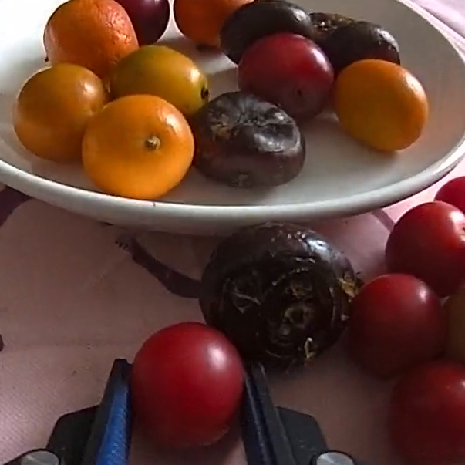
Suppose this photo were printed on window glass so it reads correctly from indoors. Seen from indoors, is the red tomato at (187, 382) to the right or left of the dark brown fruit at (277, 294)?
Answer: left
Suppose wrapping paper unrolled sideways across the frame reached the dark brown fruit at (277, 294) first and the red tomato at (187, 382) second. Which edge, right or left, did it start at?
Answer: right
